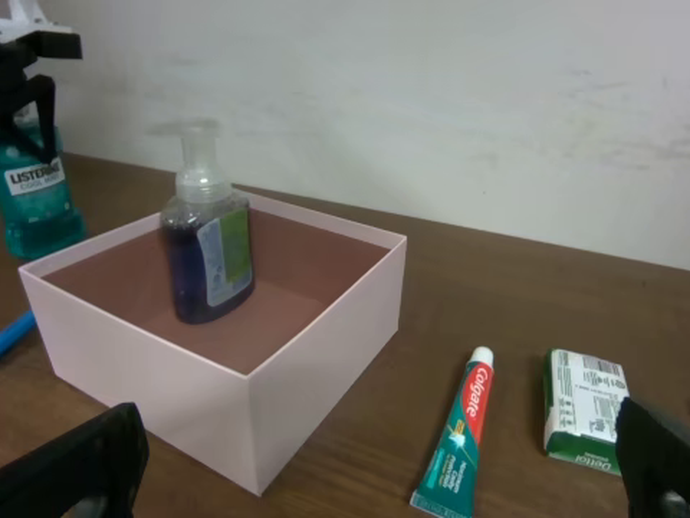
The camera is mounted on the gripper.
Q1. Between the point at (452, 351) and the point at (653, 222), what's closest to the camera?
A1. The point at (452, 351)

Q2. The point at (170, 275) and the point at (467, 292): which is further from the camera?
A2. The point at (467, 292)

Q3. Does the gap between the lens and the point at (29, 118) exceed 7.2 inches?
A3. Yes

Q4. Give me the range from the camera to the point at (391, 307). No need to be exact. Say it as you would aloud.
A4. Fifteen inches

Q5. Depth of the point at (178, 367) from the viewer? No need to be exact. Say it as you would aloud.
A5. Ten inches

Q6. The point at (178, 367) from the point at (653, 222), distance? No need to be exact. Say it as you would aloud.
A6. Twenty-one inches

